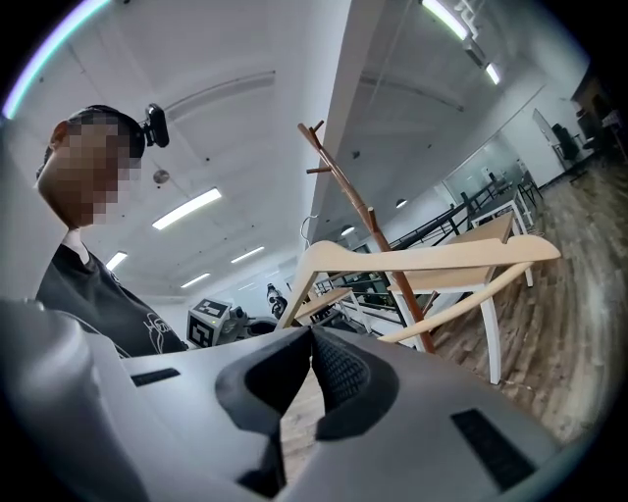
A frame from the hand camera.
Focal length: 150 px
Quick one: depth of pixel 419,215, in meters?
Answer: 5.288 m
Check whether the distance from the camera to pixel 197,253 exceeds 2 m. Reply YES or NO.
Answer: YES
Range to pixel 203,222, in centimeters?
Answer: 293.7 cm
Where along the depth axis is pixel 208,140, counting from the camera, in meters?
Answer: 1.625 m
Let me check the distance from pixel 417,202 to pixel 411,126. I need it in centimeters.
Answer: 361.4 cm
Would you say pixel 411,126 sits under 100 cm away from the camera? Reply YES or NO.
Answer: NO
